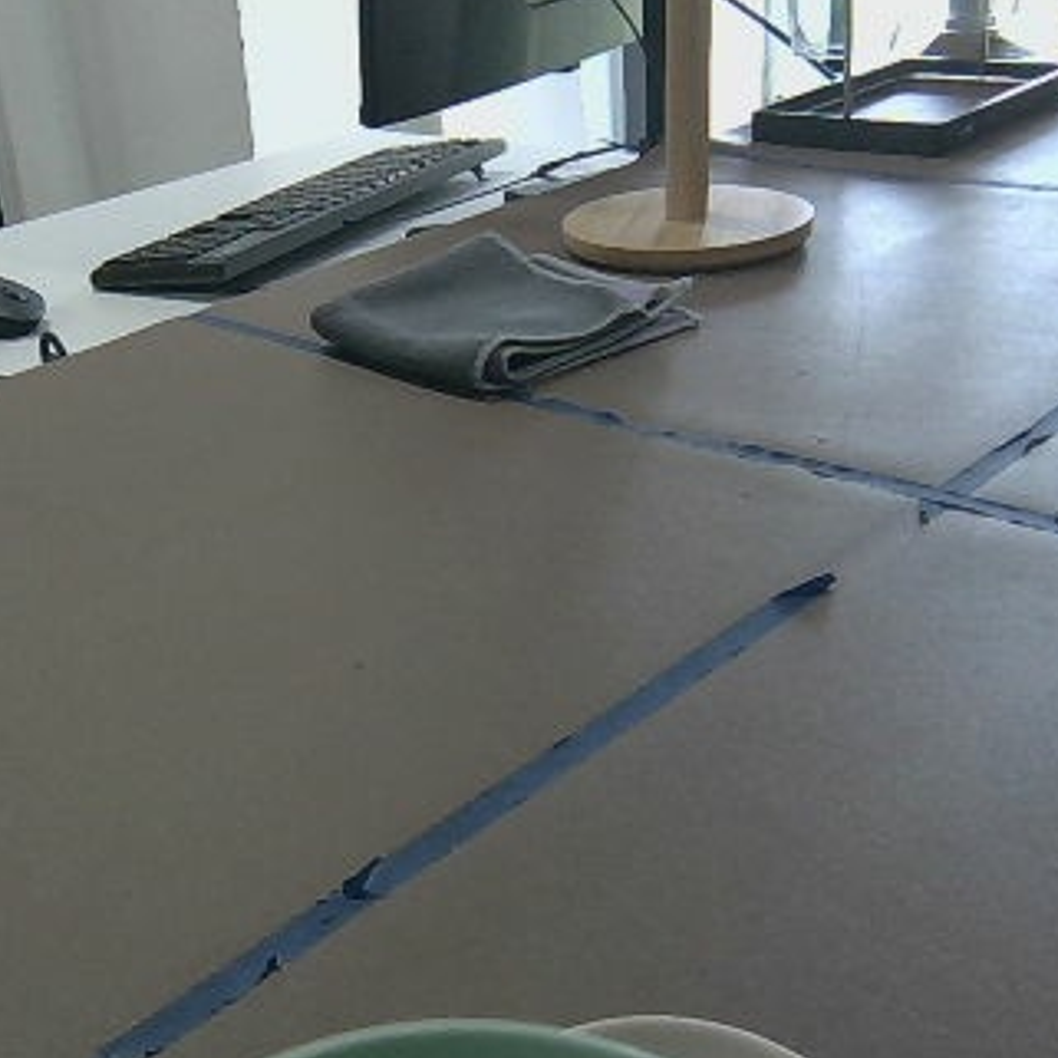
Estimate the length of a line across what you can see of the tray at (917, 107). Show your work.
Actual size: about 18.1 cm
Opposite edges: (766, 107), (1049, 107)
Apparent size = 1049 - 766 = 283 px
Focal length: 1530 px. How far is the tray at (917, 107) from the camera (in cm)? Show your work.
Depth = focal length * actual size / apparent size = 1530 * 18.1 / 283 = 97.9 cm
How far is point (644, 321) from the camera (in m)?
0.668
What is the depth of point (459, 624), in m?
0.454
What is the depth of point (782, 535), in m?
0.484
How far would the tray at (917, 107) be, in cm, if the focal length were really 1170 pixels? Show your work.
Depth = focal length * actual size / apparent size = 1170 * 18.1 / 283 = 74.8 cm
